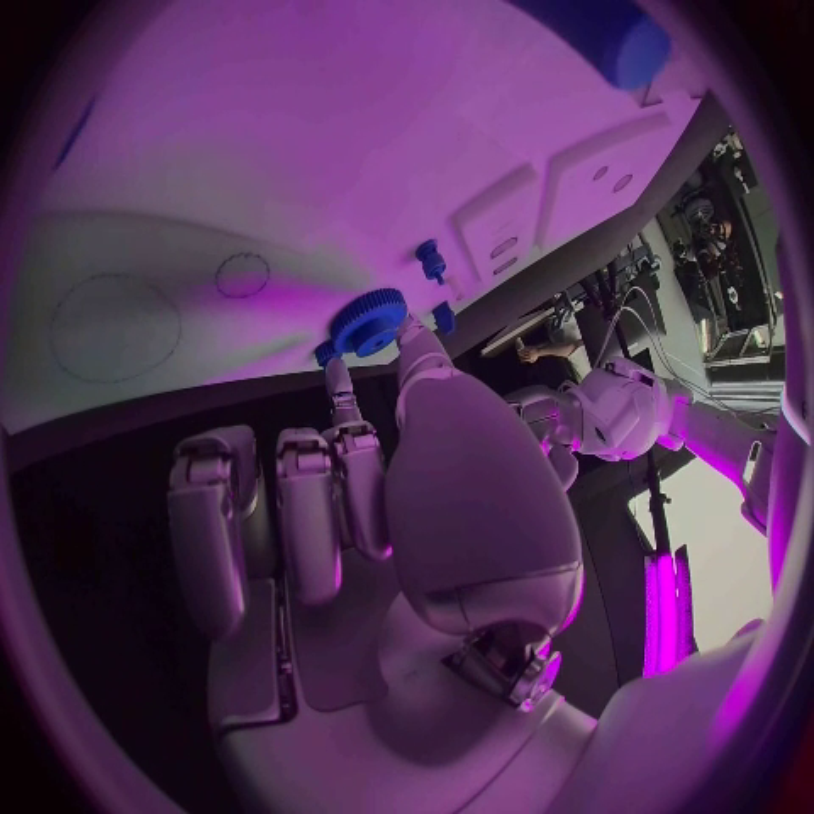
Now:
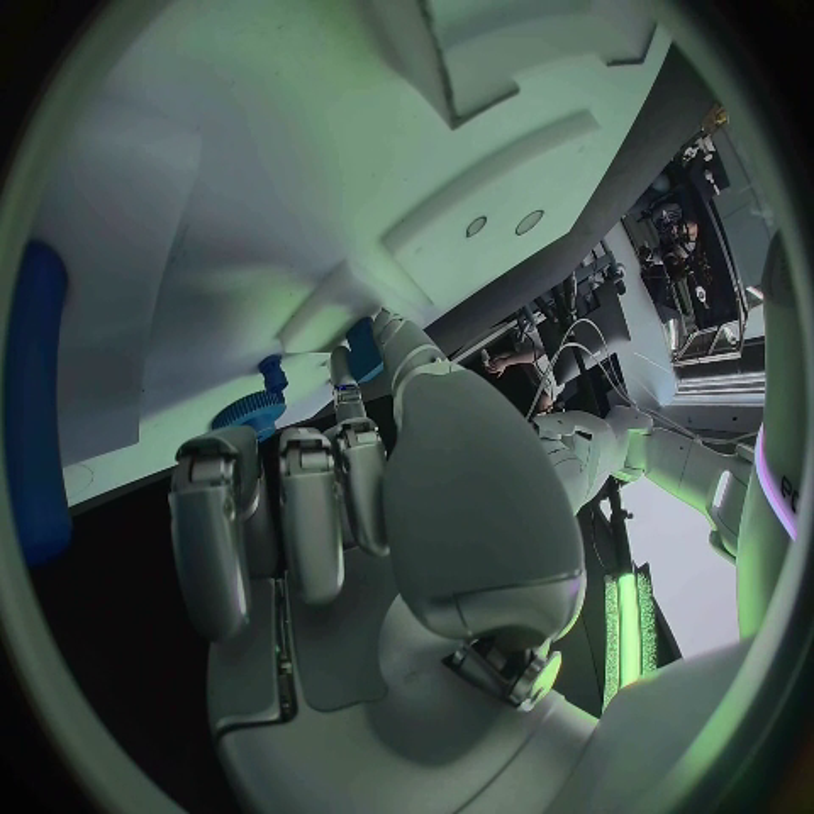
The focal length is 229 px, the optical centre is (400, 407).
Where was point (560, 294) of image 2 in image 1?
[604, 277]
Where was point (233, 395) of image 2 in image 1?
[375, 280]
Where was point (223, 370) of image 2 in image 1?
[398, 230]
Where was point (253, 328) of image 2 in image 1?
[451, 190]
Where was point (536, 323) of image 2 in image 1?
[574, 311]
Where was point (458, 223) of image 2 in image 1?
[593, 166]
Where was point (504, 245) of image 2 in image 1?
[600, 200]
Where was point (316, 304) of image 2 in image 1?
[500, 192]
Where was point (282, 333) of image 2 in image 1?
[460, 212]
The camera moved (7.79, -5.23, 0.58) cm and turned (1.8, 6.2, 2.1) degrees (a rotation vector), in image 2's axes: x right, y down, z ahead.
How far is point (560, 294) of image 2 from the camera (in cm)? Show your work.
In image 1: (604, 277)
Lens distortion: too large to triangulate
Depth ≈ 59.6 cm
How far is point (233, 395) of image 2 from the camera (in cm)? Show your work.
In image 1: (375, 280)
Lens distortion: too large to triangulate
Depth ≈ 12.7 cm
